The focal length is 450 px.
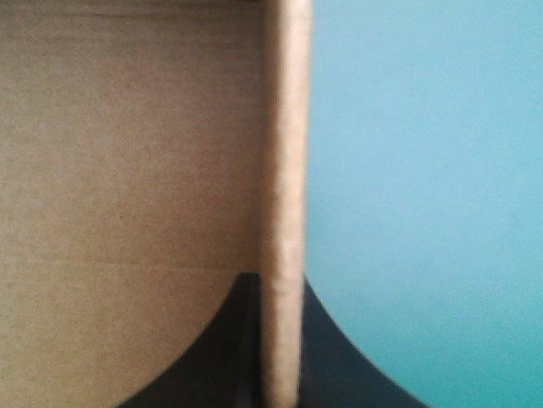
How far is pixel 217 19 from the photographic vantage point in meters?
0.14

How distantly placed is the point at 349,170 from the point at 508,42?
103 millimetres

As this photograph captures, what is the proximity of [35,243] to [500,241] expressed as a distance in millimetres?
215

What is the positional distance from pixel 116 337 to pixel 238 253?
0.05m

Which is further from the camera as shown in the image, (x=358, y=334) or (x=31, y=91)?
(x=358, y=334)

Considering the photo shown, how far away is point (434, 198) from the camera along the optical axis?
0.23 meters

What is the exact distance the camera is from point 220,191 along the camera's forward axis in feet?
0.48

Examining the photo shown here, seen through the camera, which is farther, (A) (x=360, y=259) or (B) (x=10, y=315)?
(A) (x=360, y=259)

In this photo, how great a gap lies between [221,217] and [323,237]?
0.286ft

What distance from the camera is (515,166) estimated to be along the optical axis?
0.24 m

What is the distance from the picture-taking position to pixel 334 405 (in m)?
0.07

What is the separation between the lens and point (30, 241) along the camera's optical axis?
0.14 m

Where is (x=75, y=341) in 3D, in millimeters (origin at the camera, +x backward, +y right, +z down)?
(-152, -64, 45)

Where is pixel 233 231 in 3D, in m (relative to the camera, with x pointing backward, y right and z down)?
(-0.149, -0.013, 0.009)

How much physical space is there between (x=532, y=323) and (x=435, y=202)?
8.6cm

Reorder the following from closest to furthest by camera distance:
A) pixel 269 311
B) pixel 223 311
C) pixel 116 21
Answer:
pixel 269 311 → pixel 223 311 → pixel 116 21

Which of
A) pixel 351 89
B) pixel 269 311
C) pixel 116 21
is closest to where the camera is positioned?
pixel 269 311

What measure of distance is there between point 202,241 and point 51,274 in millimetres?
49

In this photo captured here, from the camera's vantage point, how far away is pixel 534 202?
9.42 inches

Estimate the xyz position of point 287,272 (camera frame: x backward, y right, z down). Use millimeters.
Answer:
(-61, 2, 9)

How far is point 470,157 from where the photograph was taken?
231 mm

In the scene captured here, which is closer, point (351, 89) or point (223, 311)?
point (223, 311)

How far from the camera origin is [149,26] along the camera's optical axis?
13.6cm
